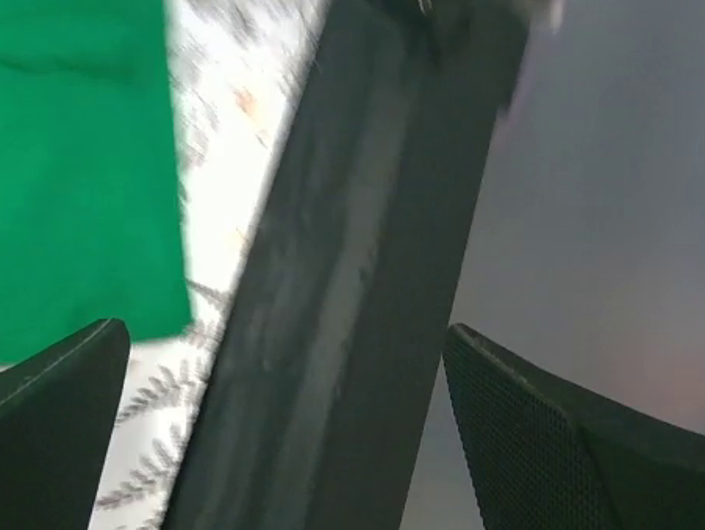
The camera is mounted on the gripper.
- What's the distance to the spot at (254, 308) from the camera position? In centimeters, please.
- 27.0 centimeters.
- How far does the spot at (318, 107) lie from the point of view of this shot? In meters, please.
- 0.291 meters.
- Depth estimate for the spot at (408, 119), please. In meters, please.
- 0.320 meters.
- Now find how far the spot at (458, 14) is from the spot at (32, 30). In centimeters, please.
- 21.9 centimeters.
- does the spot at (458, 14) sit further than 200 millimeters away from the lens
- Yes.
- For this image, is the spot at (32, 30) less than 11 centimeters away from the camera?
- No.
